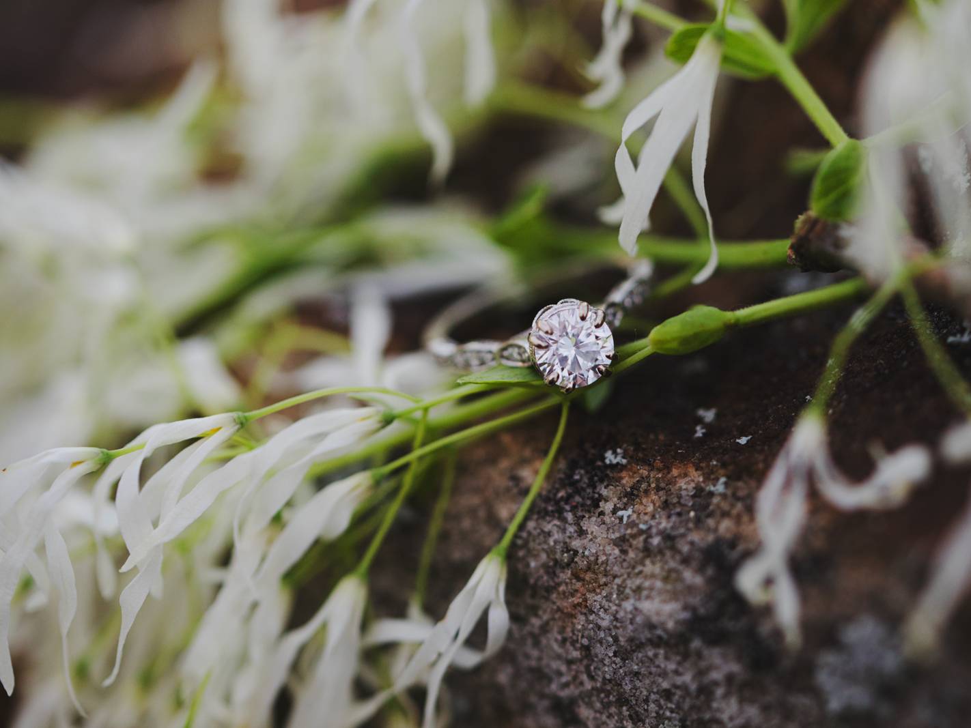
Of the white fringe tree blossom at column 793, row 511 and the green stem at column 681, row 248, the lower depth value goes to the white fringe tree blossom.
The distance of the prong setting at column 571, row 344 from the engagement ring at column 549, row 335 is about 0.002 metres.
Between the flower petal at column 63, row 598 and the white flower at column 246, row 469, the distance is 0.016 metres.
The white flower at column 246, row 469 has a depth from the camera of 0.069 metres.
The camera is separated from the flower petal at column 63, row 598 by 0.067 metres.
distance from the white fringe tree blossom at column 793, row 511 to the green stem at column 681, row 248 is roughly 0.033 metres
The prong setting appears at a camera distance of 0.068 metres.
